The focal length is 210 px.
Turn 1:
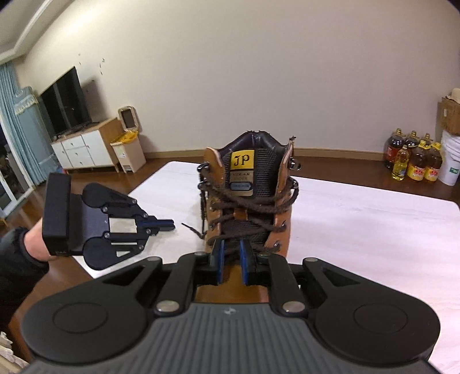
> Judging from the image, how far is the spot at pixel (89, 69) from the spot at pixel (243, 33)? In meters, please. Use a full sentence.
The segment joining the spot at pixel (89, 69) and the spot at pixel (243, 33) has a length of 1.97 m.
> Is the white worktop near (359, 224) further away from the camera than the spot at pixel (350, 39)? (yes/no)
no
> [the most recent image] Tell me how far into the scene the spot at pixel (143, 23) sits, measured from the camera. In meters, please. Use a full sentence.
The camera sees the spot at pixel (143, 23) at a depth of 1.38 m.
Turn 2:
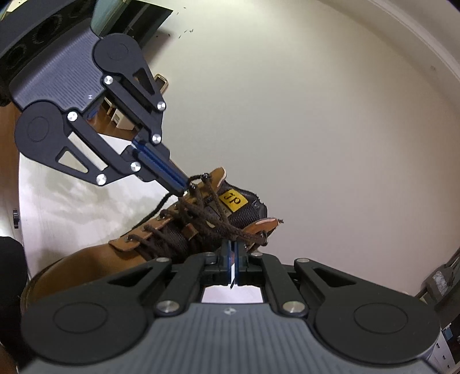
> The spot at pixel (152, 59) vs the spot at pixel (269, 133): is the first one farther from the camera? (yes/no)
yes
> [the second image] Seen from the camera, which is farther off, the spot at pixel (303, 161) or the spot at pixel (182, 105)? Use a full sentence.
Of the spot at pixel (303, 161) and the spot at pixel (182, 105), the more distant from the viewpoint is the spot at pixel (182, 105).
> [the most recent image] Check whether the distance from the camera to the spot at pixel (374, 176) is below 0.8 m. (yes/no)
no
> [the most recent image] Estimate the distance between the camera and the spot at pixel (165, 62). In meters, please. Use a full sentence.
Along the camera's viewing axis, the spot at pixel (165, 62) is 2.12 m out.
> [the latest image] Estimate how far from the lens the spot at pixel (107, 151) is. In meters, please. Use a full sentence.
The distance between the camera and the spot at pixel (107, 151) comes out to 0.16 m.
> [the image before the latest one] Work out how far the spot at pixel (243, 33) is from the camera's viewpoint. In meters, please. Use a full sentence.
The spot at pixel (243, 33) sits 1.32 m from the camera.
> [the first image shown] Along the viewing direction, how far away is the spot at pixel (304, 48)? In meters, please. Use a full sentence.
By my estimate, the spot at pixel (304, 48) is 1.26 m from the camera.
